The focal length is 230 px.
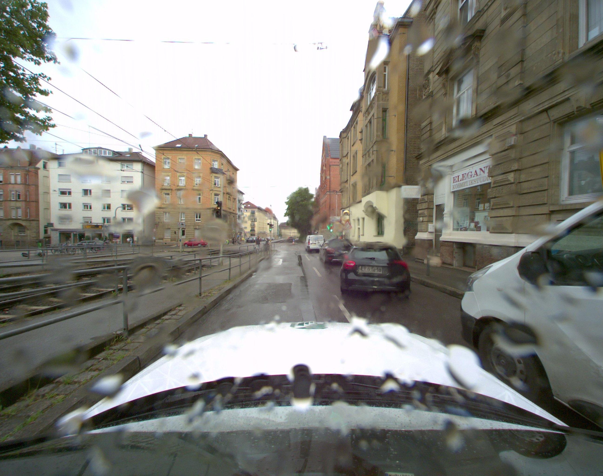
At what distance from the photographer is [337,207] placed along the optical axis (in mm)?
53209

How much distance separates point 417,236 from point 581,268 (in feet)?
35.9

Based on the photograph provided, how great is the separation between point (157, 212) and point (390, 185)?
47022 millimetres

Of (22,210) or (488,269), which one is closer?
(488,269)

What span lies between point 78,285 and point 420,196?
14.7 metres

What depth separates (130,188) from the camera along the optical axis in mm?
45718

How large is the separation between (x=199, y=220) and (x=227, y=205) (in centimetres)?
791

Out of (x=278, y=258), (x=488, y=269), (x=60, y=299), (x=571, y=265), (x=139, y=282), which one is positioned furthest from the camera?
(x=278, y=258)

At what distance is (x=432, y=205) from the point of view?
10990mm

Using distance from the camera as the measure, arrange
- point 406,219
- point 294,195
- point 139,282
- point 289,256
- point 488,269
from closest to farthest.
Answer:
point 488,269 < point 139,282 < point 406,219 < point 289,256 < point 294,195

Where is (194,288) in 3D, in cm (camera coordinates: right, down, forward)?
(-327, 150, 663)

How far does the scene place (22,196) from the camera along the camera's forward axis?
44.1m

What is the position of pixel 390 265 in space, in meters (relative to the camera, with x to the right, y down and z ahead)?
(2.05, 0.68, 5.45)

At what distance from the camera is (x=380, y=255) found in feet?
18.1

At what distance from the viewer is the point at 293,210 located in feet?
261

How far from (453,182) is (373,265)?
6.85m

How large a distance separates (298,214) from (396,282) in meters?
72.0

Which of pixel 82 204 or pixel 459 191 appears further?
pixel 82 204

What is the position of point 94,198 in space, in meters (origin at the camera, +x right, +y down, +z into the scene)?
(-42.57, -7.51, 45.51)

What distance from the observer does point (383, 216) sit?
16.7m

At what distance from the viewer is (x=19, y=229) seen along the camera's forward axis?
45.3 meters

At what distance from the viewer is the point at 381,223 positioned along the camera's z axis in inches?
719

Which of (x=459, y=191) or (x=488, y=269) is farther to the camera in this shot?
(x=459, y=191)
